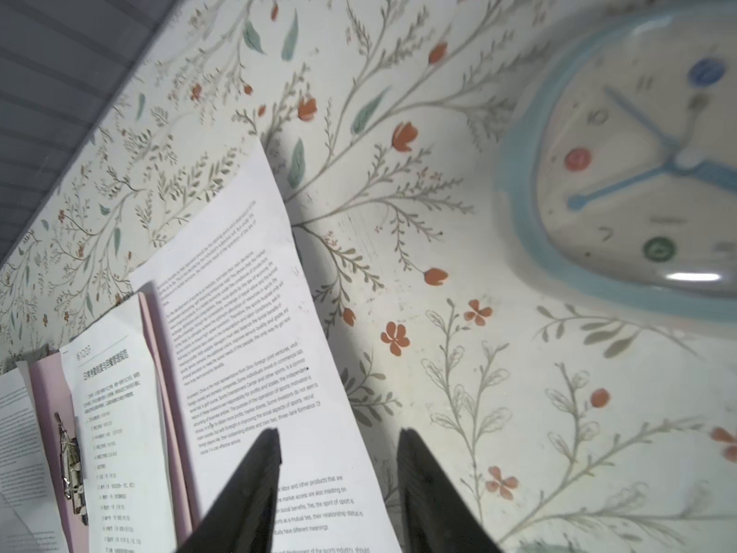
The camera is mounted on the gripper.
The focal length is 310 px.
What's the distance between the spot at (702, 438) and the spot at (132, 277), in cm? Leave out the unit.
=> 40.6
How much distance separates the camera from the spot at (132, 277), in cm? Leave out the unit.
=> 29.7
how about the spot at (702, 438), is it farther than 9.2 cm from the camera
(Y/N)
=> Y.
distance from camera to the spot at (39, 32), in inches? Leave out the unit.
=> 10.5
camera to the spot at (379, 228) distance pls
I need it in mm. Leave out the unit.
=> 181
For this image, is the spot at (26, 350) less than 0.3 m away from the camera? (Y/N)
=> N.
